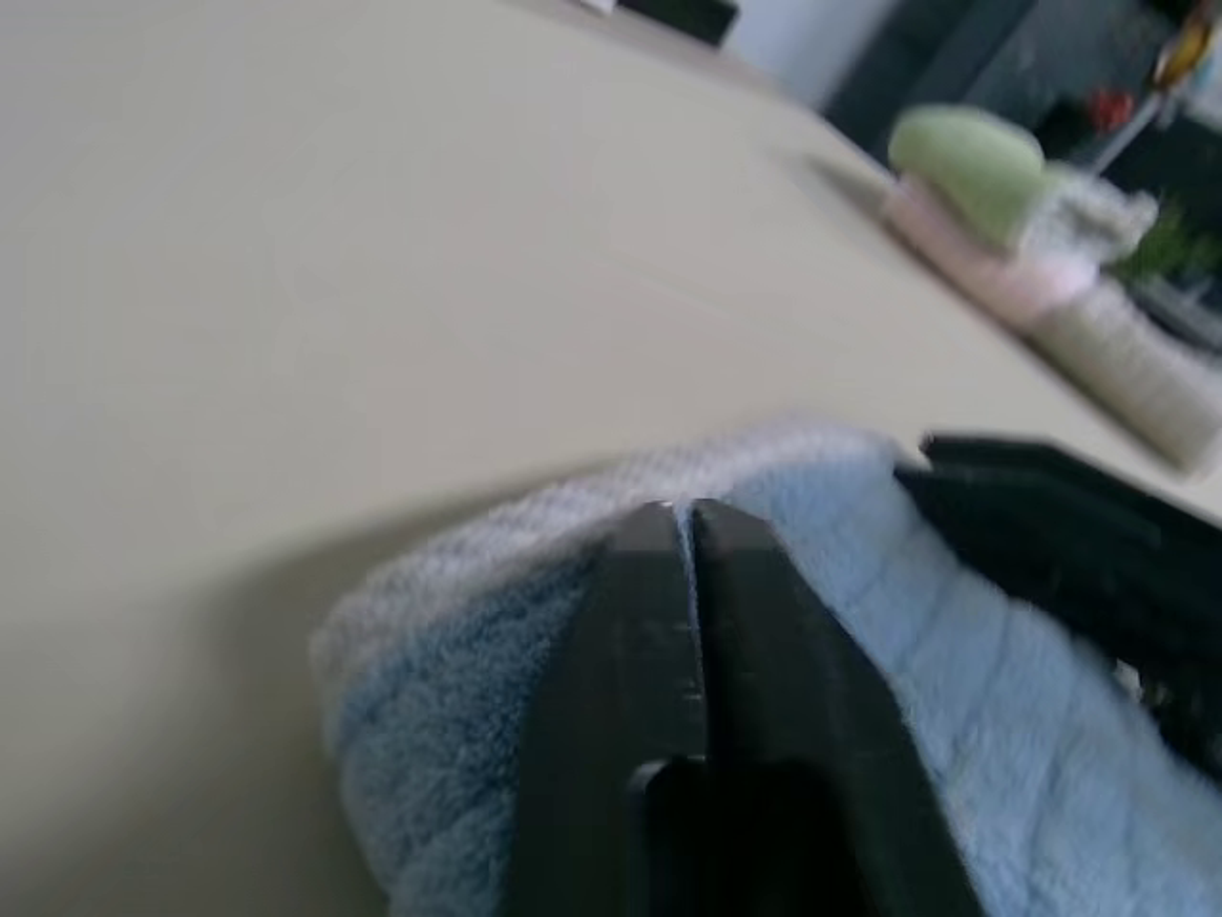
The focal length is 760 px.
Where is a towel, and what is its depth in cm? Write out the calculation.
Position in the image: (1012, 287)
Edges: (885, 216), (1064, 301)
Size in pixels = √((1064 - 885)² + (301 - 216)²) = 198 px
True size ≈ 11.8 cm
Depth = focal length · true size / size in pixels = 760 · 11.8 / 198 = 45.3 cm
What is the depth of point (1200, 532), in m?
0.160
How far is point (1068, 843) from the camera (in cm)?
10.0
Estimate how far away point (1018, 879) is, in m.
0.091
